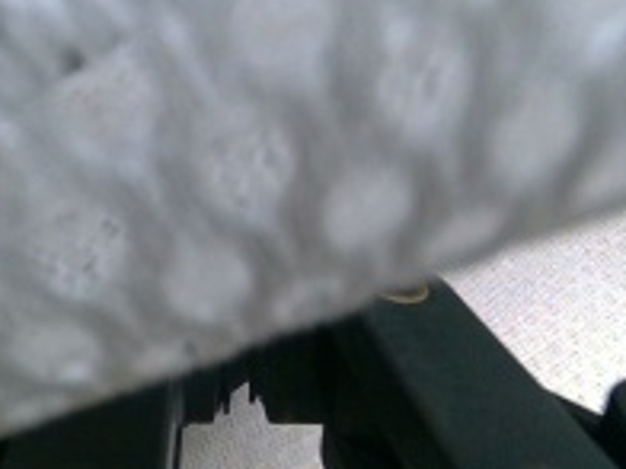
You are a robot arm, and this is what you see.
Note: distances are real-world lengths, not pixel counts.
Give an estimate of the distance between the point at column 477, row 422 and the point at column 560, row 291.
Roughly 101 mm in a straight line.
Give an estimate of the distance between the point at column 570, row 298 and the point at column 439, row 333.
Roughly 91 mm in a straight line.
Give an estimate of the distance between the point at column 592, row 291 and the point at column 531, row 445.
Roughly 105 mm in a straight line.
